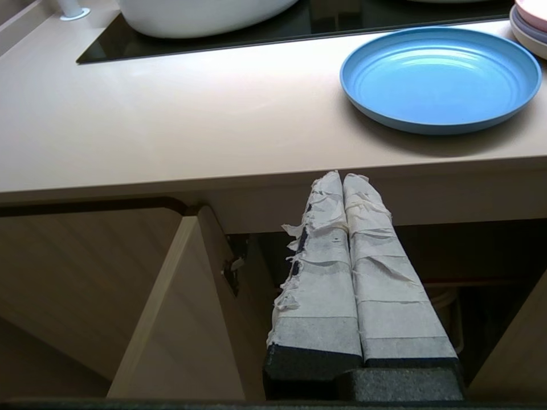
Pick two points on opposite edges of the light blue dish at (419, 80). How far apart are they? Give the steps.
Real span ≈ 19.2 cm
Endpoints: (340, 80), (541, 80)
Span in pixels = 541 − 340 = 201 px
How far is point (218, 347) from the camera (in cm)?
42.5
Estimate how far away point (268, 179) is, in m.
0.347
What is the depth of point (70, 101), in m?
0.485
